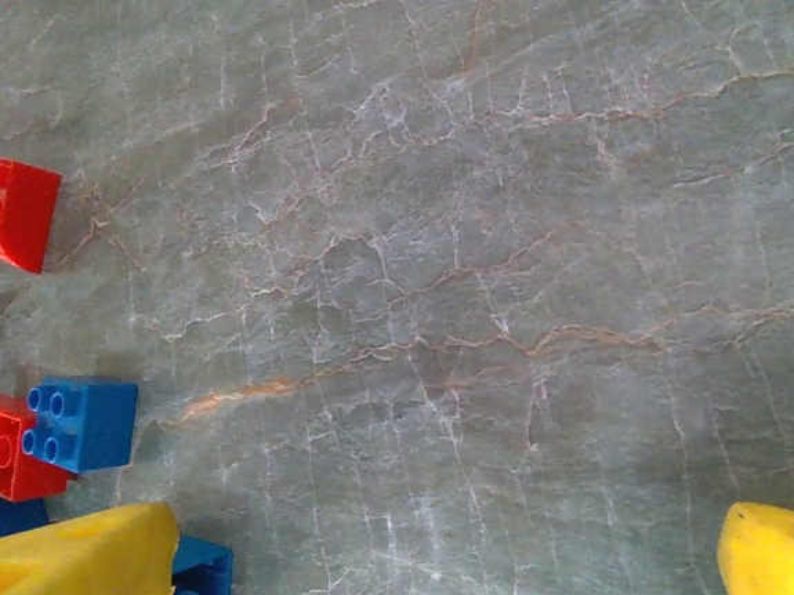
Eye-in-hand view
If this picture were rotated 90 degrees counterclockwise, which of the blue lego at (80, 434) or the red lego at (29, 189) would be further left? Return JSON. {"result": "the red lego"}
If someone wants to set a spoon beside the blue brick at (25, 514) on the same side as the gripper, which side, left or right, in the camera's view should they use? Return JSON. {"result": "right"}
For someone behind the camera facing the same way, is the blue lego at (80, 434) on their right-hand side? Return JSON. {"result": "no"}
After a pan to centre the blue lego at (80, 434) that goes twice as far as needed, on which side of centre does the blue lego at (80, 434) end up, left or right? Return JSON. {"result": "right"}
